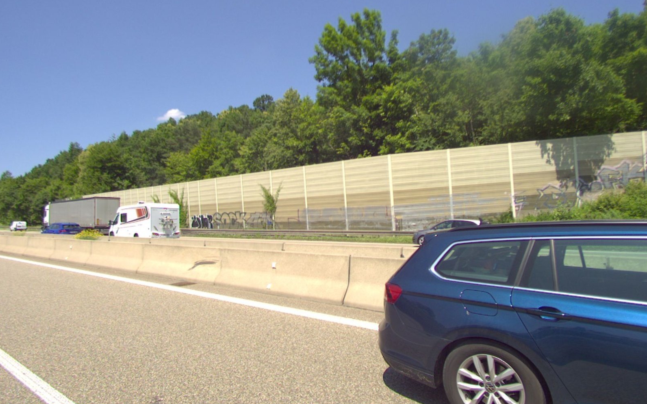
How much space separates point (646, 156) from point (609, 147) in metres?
2.23

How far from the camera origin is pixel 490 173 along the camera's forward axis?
28.5 meters

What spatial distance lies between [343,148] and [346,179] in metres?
5.54

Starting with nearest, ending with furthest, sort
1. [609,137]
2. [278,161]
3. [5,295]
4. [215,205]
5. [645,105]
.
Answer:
[5,295] < [609,137] < [645,105] < [278,161] < [215,205]

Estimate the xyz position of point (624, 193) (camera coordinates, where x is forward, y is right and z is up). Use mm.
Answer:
(26460, 18801, 463)

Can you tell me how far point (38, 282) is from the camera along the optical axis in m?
9.74

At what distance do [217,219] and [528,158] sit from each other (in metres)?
28.2

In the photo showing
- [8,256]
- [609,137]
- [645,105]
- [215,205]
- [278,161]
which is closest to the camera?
[8,256]

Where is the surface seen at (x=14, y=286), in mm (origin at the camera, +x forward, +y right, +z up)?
(8972, -7169, -1906)

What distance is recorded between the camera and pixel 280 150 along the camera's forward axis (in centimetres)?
3818

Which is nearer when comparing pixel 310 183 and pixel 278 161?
pixel 310 183

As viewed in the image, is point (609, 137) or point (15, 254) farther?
point (609, 137)

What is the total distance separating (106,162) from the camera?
6887 cm

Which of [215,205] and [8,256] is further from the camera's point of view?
[215,205]

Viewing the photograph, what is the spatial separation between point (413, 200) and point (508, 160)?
6803mm

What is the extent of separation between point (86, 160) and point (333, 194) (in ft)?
183

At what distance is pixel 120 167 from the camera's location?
67962 mm

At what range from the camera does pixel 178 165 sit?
64773 mm

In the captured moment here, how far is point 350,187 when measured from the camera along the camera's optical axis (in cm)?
3153

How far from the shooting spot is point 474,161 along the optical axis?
2873cm

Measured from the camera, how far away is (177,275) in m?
9.75

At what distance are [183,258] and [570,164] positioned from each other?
2705 centimetres

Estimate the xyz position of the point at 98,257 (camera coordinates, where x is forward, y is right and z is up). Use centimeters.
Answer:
(1280, -735, -175)
